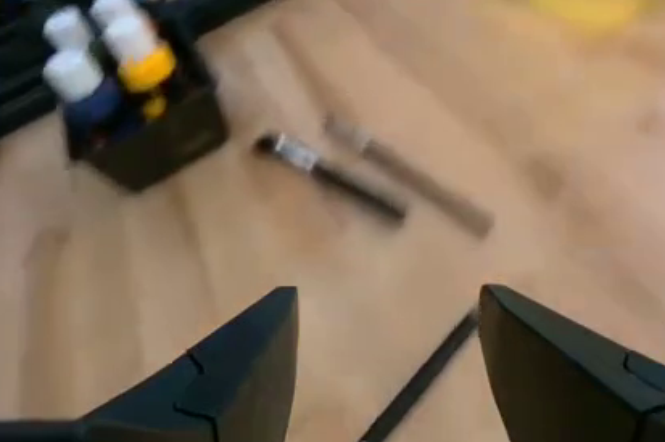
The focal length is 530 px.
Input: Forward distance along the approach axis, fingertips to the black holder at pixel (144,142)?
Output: Close to 25.1 centimetres.
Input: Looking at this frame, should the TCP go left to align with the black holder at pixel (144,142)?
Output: Yep
